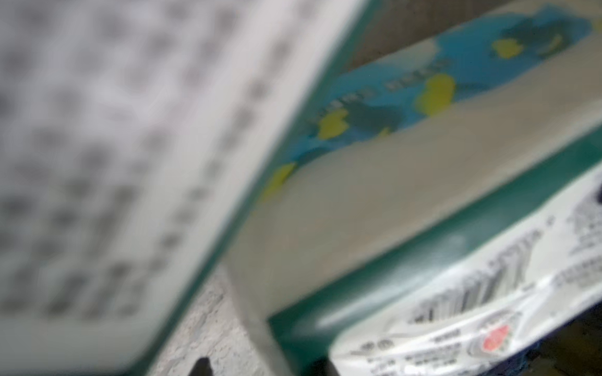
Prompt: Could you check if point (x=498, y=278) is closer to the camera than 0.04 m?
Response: No

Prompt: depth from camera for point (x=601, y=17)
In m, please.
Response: 0.100

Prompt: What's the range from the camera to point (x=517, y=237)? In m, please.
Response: 0.088

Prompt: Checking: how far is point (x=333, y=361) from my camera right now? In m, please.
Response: 0.082

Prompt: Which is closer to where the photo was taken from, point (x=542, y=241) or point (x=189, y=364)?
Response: point (x=542, y=241)

